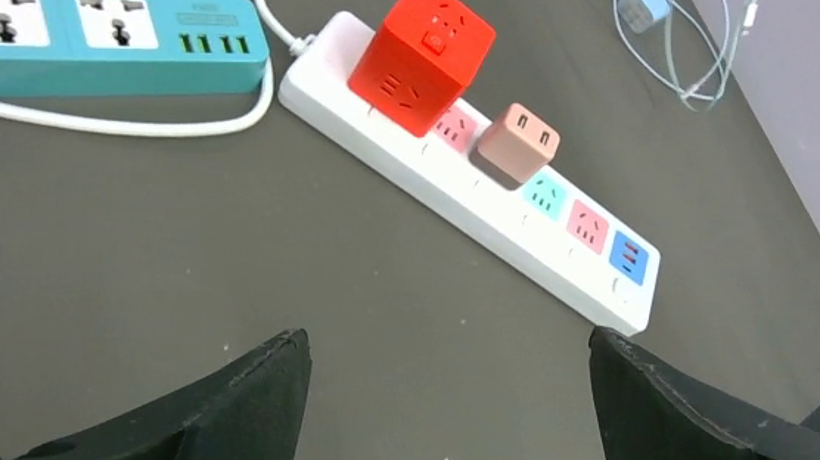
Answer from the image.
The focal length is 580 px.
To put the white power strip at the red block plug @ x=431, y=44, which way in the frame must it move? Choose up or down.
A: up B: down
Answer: A
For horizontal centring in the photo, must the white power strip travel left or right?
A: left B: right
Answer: A
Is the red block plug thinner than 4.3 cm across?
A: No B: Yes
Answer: A
